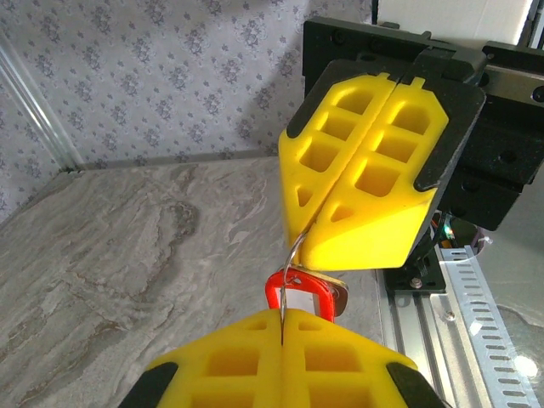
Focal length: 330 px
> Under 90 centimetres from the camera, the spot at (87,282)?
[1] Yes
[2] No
1
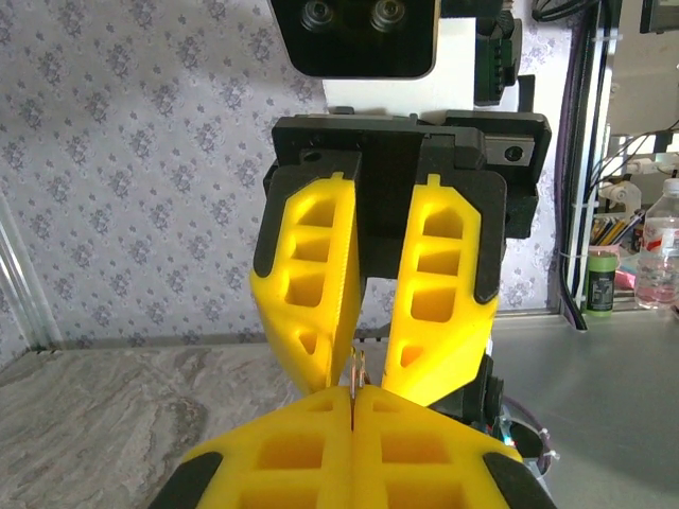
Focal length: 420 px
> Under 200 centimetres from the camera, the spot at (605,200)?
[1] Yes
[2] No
1
